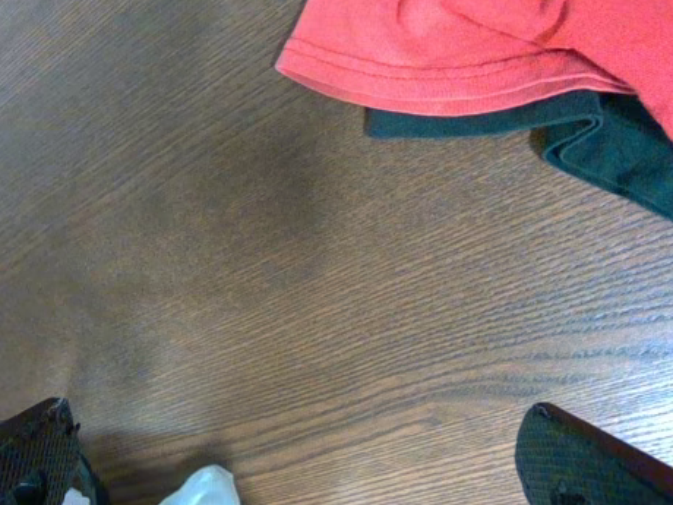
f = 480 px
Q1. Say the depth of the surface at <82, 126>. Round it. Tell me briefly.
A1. Depth: 28 centimeters.

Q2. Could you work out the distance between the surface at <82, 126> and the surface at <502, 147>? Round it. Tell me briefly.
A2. The distance is about 24 centimeters.

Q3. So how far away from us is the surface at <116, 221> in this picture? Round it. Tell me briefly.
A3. Roughly 28 centimeters.

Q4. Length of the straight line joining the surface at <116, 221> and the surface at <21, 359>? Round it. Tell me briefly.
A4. Around 13 centimeters, point to point.

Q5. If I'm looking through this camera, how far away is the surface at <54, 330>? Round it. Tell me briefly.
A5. Looks like 30 centimeters.

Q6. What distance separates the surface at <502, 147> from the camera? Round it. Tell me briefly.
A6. 21 centimeters or so.

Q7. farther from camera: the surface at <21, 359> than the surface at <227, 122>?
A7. yep

